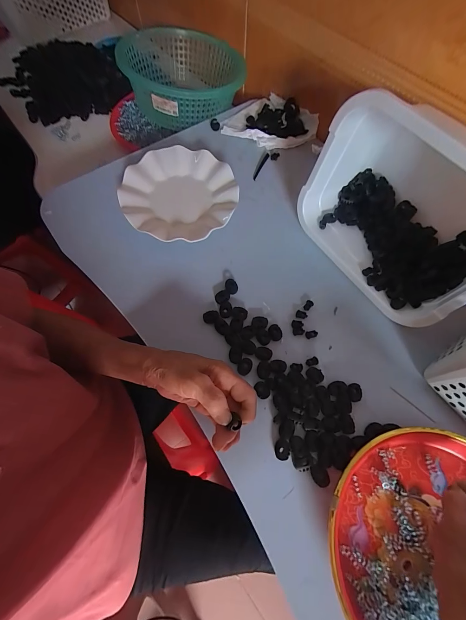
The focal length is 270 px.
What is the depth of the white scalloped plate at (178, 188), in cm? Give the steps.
Edges: (116, 193), (239, 193)
Real size ≈ 19.7 cm
Size in the image = 239 - 116 = 123 px
Depth = focal length × real size / size in the image = 270 × 19.7 / 123 = 43.2 cm
